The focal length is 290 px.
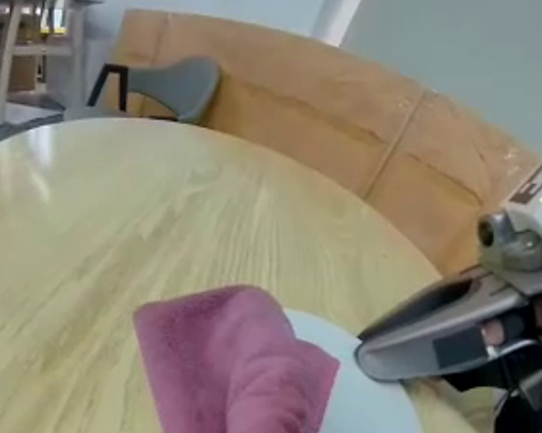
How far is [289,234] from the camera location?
313 mm

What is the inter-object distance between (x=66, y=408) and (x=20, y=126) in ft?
6.607

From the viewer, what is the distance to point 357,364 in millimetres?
174

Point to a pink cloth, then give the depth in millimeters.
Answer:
(246,414), 84 millimeters

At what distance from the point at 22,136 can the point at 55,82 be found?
2.391m

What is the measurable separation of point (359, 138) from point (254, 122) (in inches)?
16.34

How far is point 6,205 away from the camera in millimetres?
193

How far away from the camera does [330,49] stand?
0.979m

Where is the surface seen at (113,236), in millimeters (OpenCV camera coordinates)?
(-121, 11, 209)

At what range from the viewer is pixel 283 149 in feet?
3.686

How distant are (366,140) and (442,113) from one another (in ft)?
0.796

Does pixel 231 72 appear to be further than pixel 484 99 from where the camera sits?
Yes

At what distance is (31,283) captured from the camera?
145mm

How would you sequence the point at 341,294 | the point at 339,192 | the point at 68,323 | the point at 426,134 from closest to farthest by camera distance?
1. the point at 68,323
2. the point at 341,294
3. the point at 339,192
4. the point at 426,134

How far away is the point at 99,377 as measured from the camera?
4.55 inches

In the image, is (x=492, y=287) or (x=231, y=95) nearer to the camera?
(x=492, y=287)

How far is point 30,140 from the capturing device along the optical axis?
0.976 ft

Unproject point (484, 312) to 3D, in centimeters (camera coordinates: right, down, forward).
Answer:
(12.0, 4.5, 13.7)
